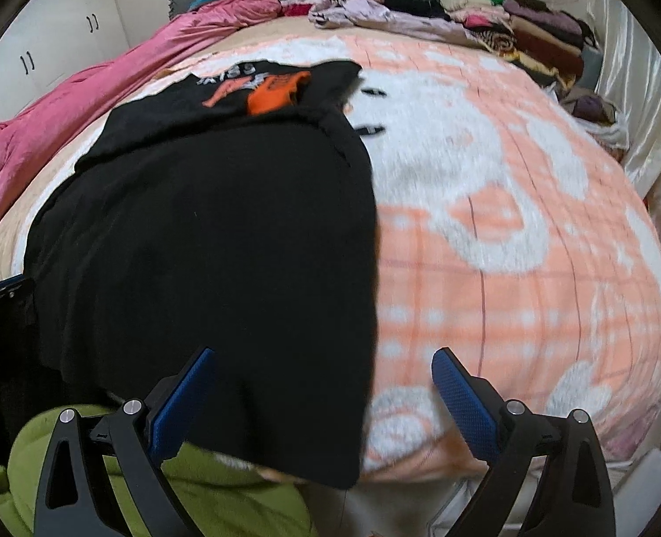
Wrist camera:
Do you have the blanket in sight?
yes

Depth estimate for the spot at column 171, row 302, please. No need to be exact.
0.14 meters

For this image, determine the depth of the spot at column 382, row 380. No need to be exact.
0.13 meters

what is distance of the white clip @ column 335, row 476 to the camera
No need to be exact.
not in frame

